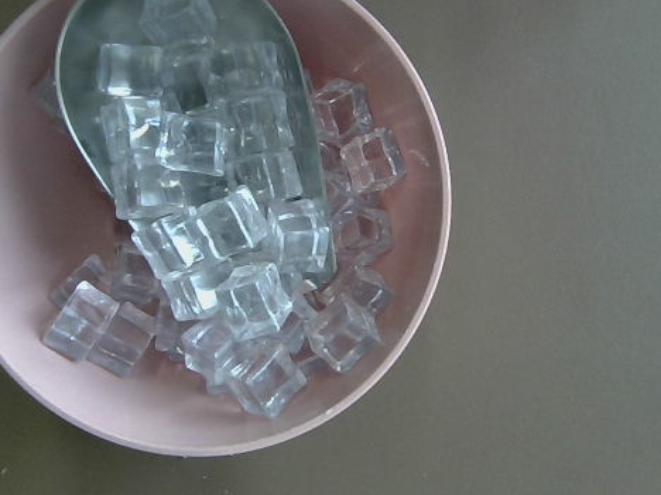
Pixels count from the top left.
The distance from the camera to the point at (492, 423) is 35.2 cm.
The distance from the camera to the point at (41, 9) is 25.2 cm.
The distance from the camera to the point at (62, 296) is 29.9 cm.
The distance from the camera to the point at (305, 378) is 28.3 cm.
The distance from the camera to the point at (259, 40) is 25.7 cm.
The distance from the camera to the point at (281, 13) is 27.7 cm.
